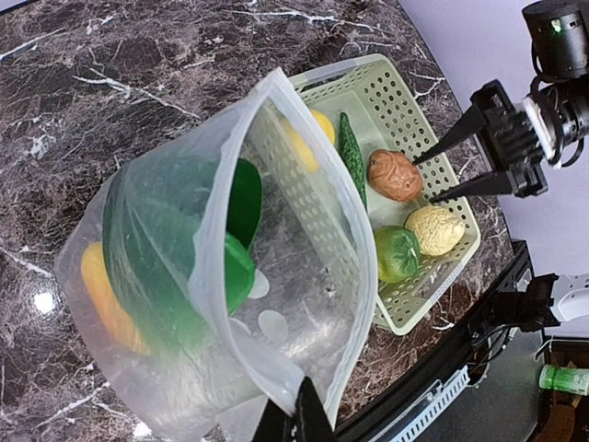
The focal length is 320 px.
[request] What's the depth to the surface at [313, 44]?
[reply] 0.431 m
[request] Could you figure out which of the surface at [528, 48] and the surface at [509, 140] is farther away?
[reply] The surface at [528, 48]
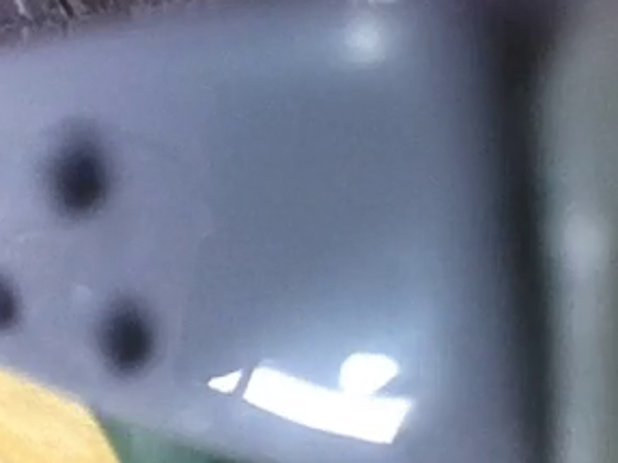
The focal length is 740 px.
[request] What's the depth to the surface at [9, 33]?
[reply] 0.157 m
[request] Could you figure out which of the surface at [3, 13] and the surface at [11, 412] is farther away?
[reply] The surface at [3, 13]
